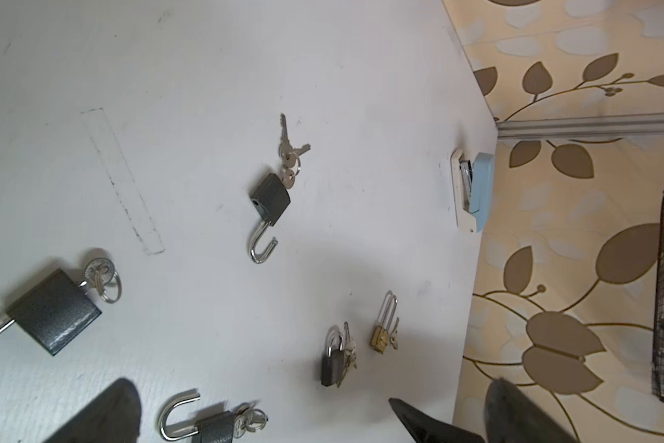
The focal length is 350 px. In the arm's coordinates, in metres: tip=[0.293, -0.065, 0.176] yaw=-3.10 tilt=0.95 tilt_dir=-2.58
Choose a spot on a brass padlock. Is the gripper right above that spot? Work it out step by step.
Brass padlock: pixel (382, 337)
Where the gripper would land: (90, 291)
Gap right in the image ≈ 0.332 m
Gap up in the image ≈ -0.131 m
Image right, in the arm's axes = (cos(yaw), sin(yaw)) = (cos(-3.10), sin(-3.10)) = (-0.999, -0.042)
Image up, in the arm's axes = (-sin(yaw), cos(yaw)) = (0.042, -0.999)
Move = gap right × image right + gap up × image up = 0.332 × (-0.999, -0.042) + (-0.131) × (0.042, -0.999) = (-0.337, 0.117) m
New position = tip + move = (0.293, -0.065) + (-0.337, 0.117) = (-0.044, 0.052) m
Distance to move = √((-0.337)² + 0.117²) = 0.357 m
Lined up (within 0.02 m)? 0.357 ≥ 0.02, so no
